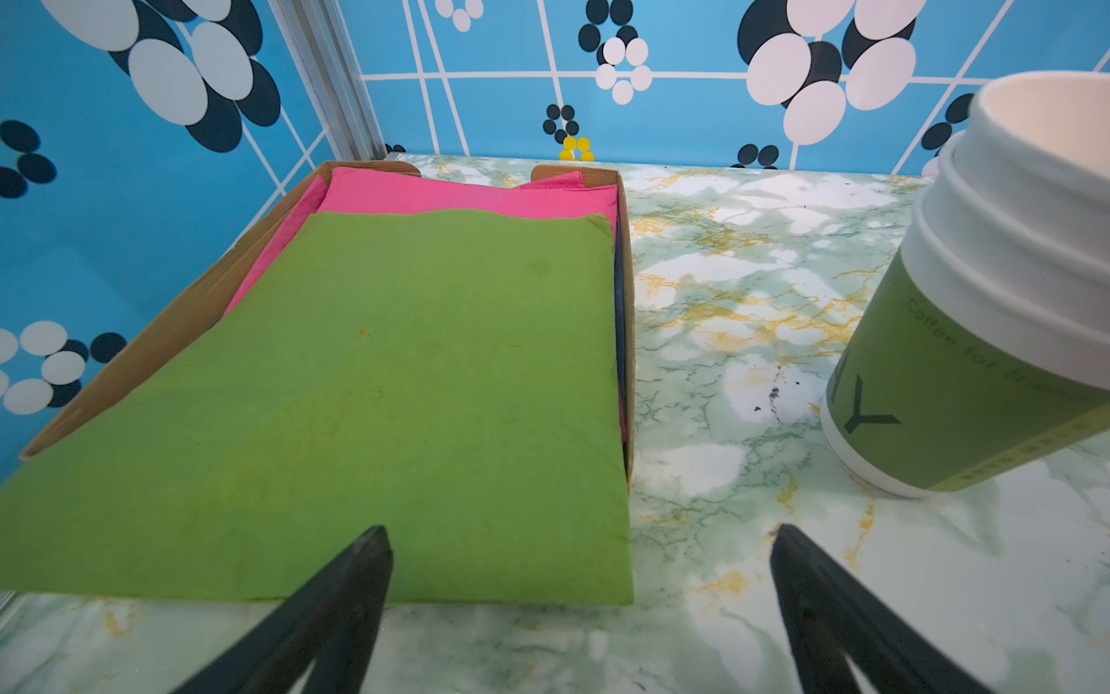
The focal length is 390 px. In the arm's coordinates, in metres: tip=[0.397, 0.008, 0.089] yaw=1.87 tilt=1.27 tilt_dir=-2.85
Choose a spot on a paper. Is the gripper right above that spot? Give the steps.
Paper: at (399, 391)
Spot straight below the gripper: (572, 569)
Offset right in the image: about -0.069 m
Offset up in the image: about 0.061 m
Image right, in the arm's axes = (cos(yaw), sin(yaw)) = (cos(1.87), sin(1.87)) = (-0.295, 0.956)
Image up, in the arm's axes = (-sin(yaw), cos(yaw)) = (-0.956, -0.295)
Move = offset right * image right + offset up * image up = -0.069 * (-0.295, 0.956) + 0.061 * (-0.956, -0.295) = (-0.038, -0.084) m
Goal = tip + move = (0.397, 0.008) + (-0.038, -0.084) = (0.359, -0.076) m
Length of the move = sqrt((-0.038)^2 + (-0.084)^2) = 0.092 m
Lined up (within 0.02 m)? 0.092 >= 0.02, so no
